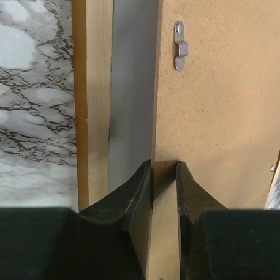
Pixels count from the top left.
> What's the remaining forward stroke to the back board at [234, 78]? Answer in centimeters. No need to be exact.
7 centimeters
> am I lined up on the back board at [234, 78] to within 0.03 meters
no
